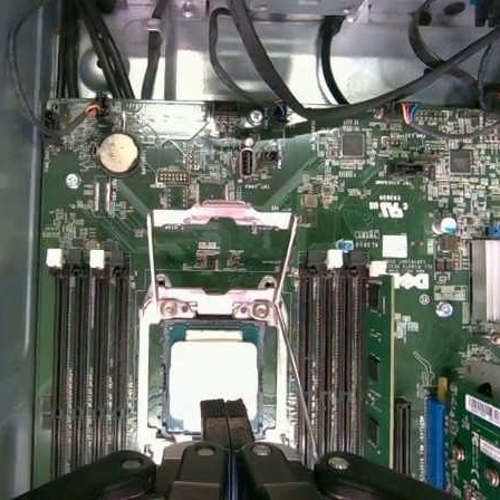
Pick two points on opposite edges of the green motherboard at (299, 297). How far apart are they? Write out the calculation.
True size ≈ 22.9 cm
Edges: (39, 292), (490, 301)
Size in pixels = √((490 − 39)² + (301 − 292)²) = 451 px
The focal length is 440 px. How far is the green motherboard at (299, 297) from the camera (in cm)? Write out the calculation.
Distance from the camera = focal length × true size ÷ size in pixels = 440 × 22.9 ÷ 451 = 22.3 cm
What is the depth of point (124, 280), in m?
0.225
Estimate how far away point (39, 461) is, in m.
0.222
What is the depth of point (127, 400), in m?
0.225
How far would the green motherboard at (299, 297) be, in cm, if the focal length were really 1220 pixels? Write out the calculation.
Distance from the camera = focal length × true size ÷ size in pixels = 1220 × 22.9 ÷ 451 = 61.9 cm
